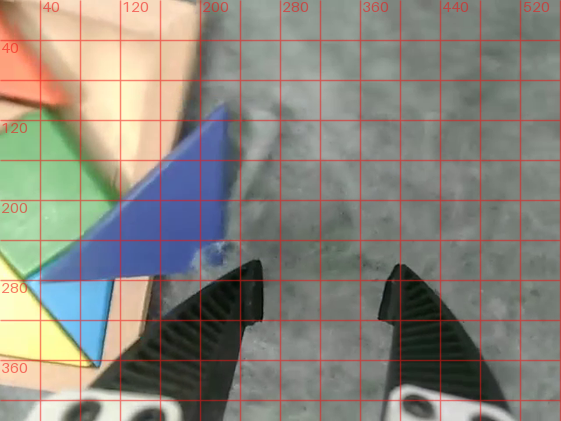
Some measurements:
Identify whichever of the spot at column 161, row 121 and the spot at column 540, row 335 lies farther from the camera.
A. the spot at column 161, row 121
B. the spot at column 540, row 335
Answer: B. the spot at column 540, row 335
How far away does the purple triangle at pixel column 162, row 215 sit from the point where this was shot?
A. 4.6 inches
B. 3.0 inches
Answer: A. 4.6 inches
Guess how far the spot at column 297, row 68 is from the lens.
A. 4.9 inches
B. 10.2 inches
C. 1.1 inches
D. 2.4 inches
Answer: A. 4.9 inches
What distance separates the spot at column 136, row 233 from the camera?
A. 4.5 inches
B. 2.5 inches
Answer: A. 4.5 inches
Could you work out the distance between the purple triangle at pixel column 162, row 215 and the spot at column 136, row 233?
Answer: 0.4 inches
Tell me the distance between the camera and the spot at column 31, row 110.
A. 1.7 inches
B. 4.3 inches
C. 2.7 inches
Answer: B. 4.3 inches
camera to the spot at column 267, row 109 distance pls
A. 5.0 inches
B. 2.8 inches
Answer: A. 5.0 inches
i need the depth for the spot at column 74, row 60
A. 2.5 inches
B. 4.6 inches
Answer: B. 4.6 inches
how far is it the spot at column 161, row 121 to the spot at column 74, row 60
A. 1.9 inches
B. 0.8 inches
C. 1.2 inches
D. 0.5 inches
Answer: C. 1.2 inches
